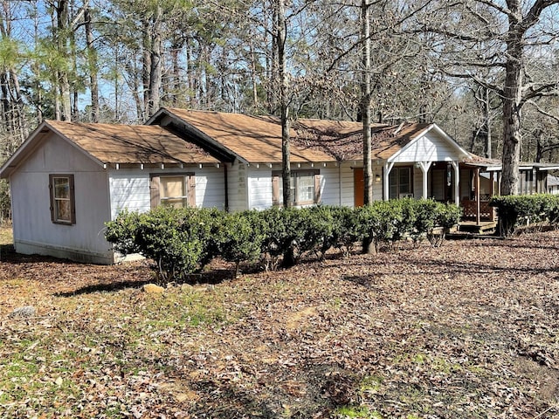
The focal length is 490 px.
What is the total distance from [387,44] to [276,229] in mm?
5843

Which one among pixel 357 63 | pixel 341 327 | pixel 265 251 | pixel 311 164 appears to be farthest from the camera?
pixel 311 164

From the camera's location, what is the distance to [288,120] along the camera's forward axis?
455 inches

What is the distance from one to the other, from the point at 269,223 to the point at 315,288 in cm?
188

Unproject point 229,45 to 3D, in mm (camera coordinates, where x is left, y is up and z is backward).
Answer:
(1252, 4082, -12117)

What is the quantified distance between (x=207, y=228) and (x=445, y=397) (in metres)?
5.41

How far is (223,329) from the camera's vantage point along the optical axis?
6.66 metres

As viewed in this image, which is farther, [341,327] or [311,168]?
[311,168]

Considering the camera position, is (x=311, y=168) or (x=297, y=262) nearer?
(x=297, y=262)

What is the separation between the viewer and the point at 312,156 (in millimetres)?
16016

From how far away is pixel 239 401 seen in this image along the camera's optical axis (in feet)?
15.0

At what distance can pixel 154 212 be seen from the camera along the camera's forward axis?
9.20 meters

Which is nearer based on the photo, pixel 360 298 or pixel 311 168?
pixel 360 298

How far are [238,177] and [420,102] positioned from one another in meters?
6.53

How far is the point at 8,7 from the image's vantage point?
24047 mm

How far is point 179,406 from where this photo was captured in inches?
175

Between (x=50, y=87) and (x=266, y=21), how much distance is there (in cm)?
1048

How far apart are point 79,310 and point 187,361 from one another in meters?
2.99

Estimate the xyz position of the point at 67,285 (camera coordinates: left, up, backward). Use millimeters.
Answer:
(4517, -1630, -10367)

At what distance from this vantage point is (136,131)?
15.0 meters

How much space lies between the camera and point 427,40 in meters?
13.1

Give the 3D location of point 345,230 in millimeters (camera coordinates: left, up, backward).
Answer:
(-1542, -480, -11367)

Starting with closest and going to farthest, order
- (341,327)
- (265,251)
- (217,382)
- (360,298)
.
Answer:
(217,382), (341,327), (360,298), (265,251)
